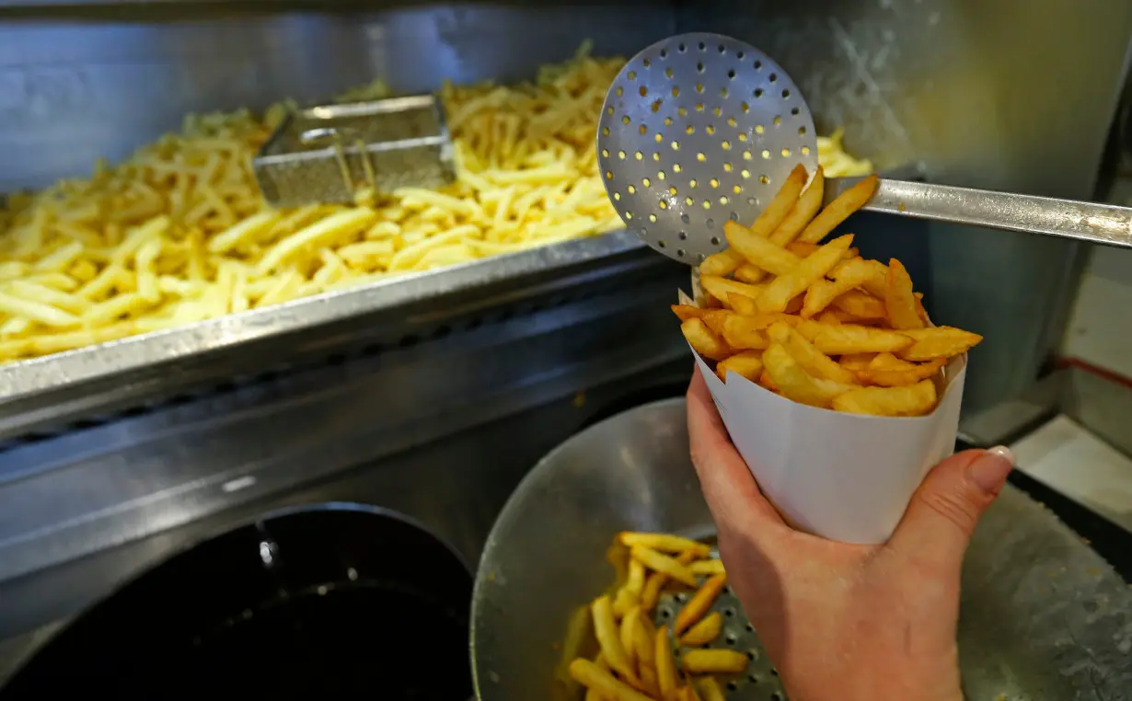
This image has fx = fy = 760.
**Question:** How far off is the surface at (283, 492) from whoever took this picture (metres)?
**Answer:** ~0.583 metres

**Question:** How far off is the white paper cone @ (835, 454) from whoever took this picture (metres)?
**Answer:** ~0.298 metres

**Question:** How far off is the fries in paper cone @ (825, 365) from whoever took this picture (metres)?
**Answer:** ~0.291 metres

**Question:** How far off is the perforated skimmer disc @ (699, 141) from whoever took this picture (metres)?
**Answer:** ~0.410 metres

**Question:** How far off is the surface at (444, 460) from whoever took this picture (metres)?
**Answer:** ~0.611 metres

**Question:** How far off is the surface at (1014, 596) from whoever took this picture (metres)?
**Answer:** ~0.412 metres

